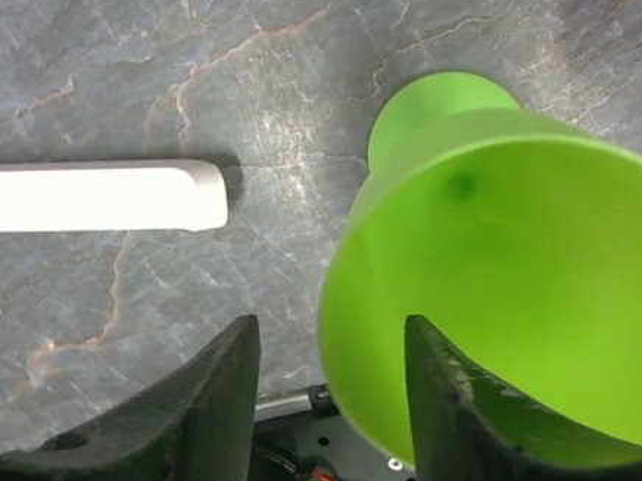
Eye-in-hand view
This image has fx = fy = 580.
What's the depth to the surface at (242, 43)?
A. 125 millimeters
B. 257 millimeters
B
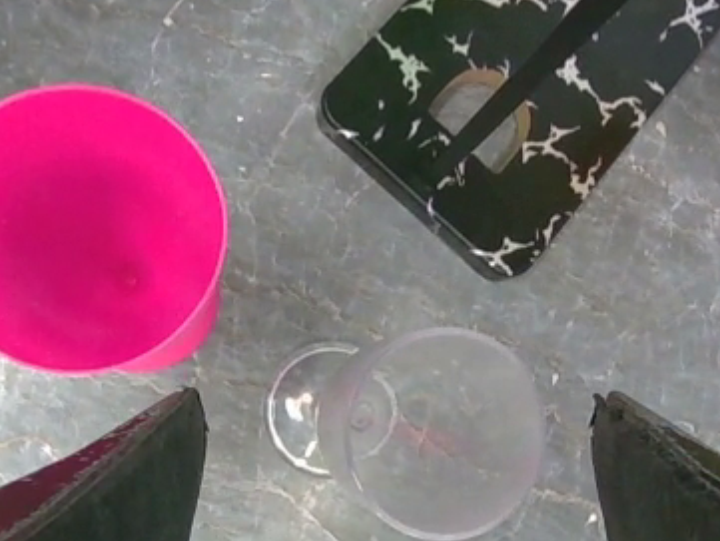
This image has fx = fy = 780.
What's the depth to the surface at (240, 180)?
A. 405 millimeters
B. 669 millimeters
A
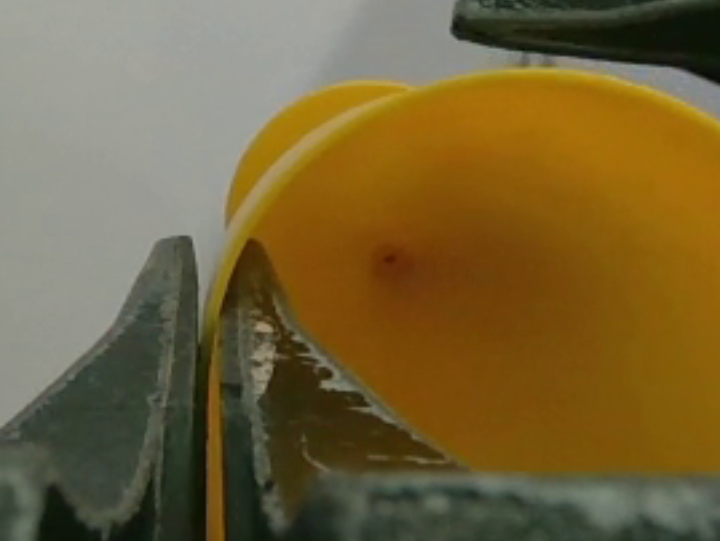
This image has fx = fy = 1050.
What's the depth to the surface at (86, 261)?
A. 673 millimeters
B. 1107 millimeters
A
